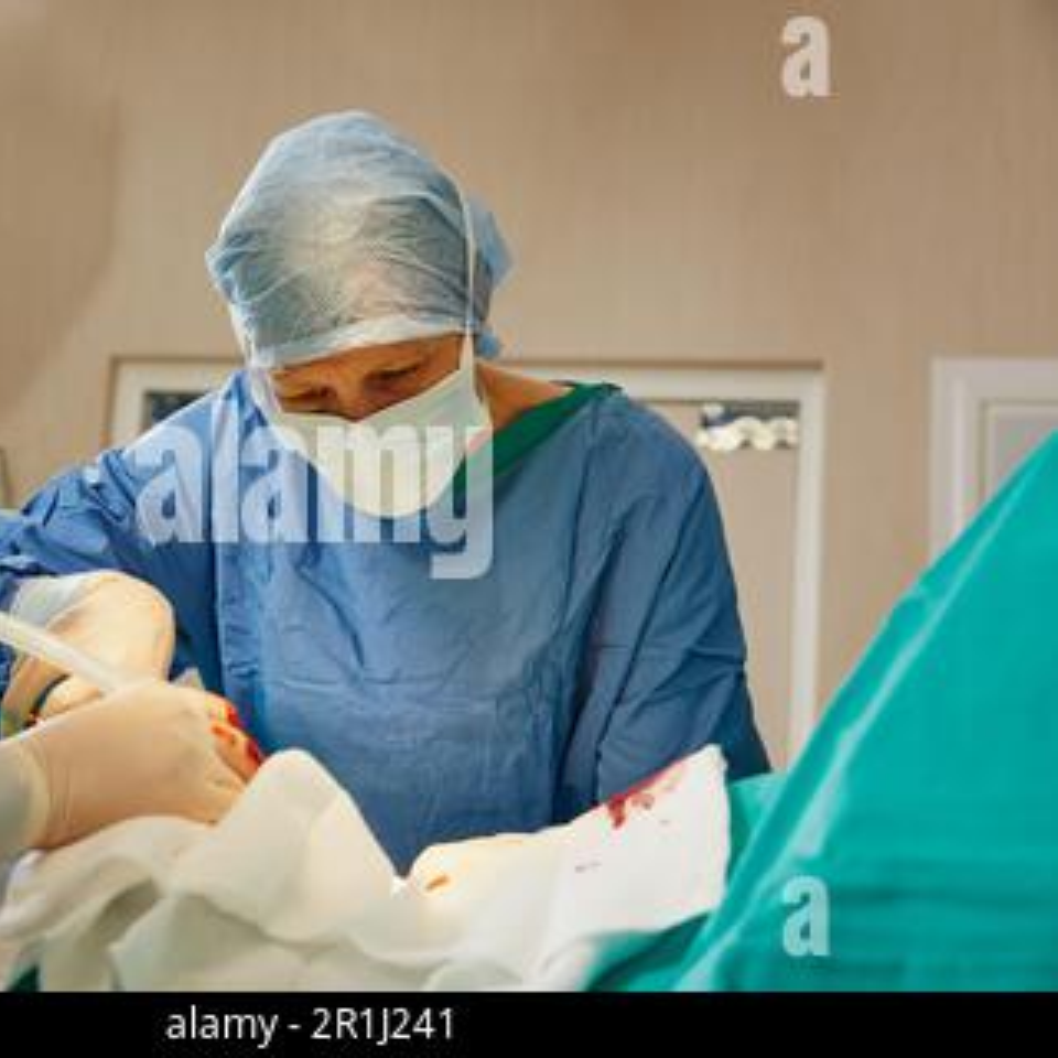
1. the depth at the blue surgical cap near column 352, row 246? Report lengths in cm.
213.9 centimetres
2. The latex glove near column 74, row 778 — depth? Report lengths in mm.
1626 millimetres
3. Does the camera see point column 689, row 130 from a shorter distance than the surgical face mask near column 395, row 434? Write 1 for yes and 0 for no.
0
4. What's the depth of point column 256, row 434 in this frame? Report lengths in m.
2.215 metres
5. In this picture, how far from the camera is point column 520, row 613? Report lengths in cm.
212.2 centimetres
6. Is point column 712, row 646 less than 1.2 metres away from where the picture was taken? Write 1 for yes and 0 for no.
0
